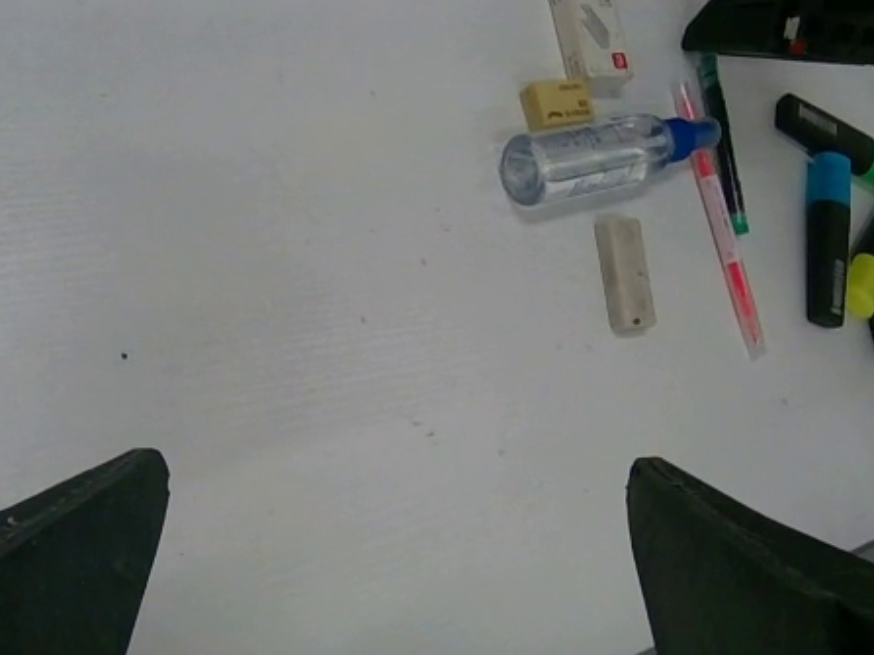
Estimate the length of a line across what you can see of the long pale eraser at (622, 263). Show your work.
Actual span ≈ 5.8 cm
Edge pixels: (615, 216), (635, 336)
Apparent span = sqrt((635 - 615)^2 + (336 - 216)^2) = 122 px
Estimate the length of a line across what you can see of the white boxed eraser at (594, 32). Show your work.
Actual span ≈ 3.2 cm
Edge pixels: (560, 41), (621, 26)
Apparent span = sqrt((621 - 560)^2 + (41 - 26)^2) = 63 px
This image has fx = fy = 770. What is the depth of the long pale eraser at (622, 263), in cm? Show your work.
Depth = focal length * actual span / apparent span = 770 * 5.8 / 122 = 36.6 cm
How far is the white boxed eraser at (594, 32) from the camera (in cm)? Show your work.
Depth = focal length * actual span / apparent span = 770 * 3.2 / 63 = 39.1 cm
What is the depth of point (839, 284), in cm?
44.1
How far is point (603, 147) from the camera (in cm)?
34.4
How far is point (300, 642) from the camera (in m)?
0.279
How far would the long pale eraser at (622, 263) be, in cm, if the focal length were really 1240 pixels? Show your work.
Depth = focal length * actual span / apparent span = 1240 * 5.8 / 122 = 59.0 cm
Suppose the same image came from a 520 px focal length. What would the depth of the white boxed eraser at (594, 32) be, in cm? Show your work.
Depth = focal length * actual span / apparent span = 520 * 3.2 / 63 = 26.4 cm
